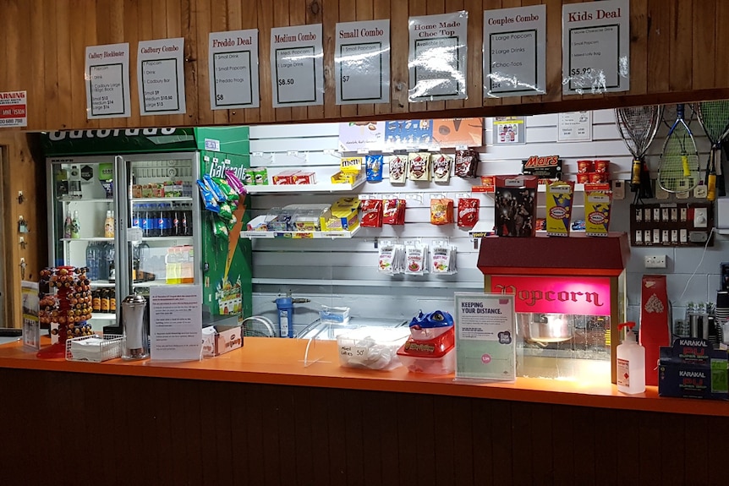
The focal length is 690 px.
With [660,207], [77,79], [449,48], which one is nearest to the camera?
[449,48]

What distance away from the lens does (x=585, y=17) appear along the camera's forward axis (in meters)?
2.46

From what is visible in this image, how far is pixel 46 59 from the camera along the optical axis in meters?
3.15

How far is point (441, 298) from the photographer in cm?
478

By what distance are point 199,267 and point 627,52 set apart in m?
3.85

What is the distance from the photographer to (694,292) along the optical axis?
5.08m

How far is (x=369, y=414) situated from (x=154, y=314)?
106 cm

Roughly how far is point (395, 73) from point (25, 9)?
70.1 inches

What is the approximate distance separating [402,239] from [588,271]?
3.03 m

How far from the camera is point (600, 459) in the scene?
2562mm

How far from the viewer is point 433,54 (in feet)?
8.65

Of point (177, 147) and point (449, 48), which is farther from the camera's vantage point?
point (177, 147)

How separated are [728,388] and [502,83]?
4.39 feet

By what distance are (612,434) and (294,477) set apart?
1.31 meters

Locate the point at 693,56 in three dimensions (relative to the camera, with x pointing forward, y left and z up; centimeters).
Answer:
(240, -114, 65)

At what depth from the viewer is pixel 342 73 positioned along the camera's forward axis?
2.73m

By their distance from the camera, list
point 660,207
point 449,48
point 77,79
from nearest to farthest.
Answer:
point 449,48
point 77,79
point 660,207

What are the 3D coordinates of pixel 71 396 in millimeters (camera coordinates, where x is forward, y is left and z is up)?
(3219, 1363, -716)

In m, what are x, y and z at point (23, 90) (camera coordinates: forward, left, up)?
(3.19, 1.57, 0.71)

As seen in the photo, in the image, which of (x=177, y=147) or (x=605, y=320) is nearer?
(x=605, y=320)

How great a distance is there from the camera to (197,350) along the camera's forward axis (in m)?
3.11

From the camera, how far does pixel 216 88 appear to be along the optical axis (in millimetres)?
2889
